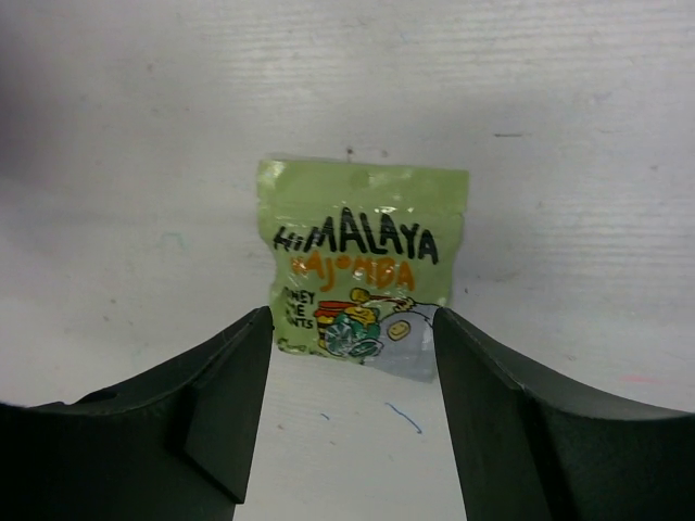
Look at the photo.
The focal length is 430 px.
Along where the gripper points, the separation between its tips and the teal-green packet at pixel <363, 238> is 4.0 cm.
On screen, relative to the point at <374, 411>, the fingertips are higher.
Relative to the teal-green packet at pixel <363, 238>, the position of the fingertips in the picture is lower.
